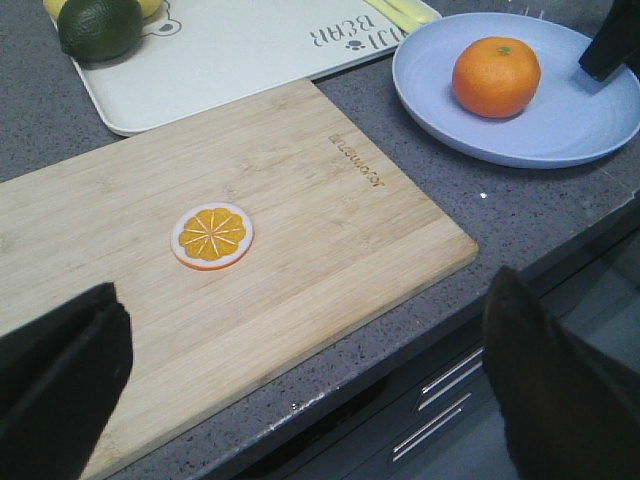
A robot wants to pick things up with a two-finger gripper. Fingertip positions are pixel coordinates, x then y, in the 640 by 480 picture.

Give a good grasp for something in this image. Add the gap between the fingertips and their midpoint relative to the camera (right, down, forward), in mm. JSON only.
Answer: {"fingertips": [[443, 70], [545, 95]], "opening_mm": 90, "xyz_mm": [154, -120, 440]}

